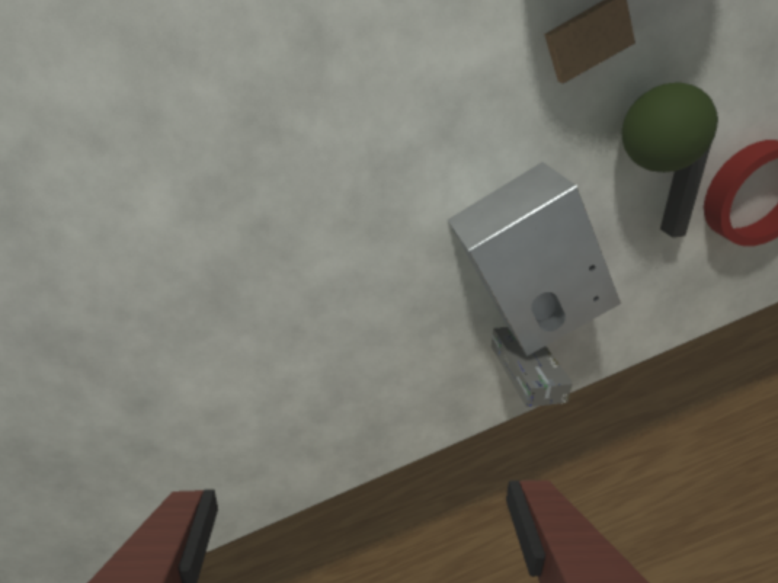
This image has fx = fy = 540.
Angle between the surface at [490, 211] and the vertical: 0 degrees
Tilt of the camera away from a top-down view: 31 degrees
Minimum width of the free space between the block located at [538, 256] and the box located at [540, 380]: 0.4 inches
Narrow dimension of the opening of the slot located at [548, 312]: 0.9 inches
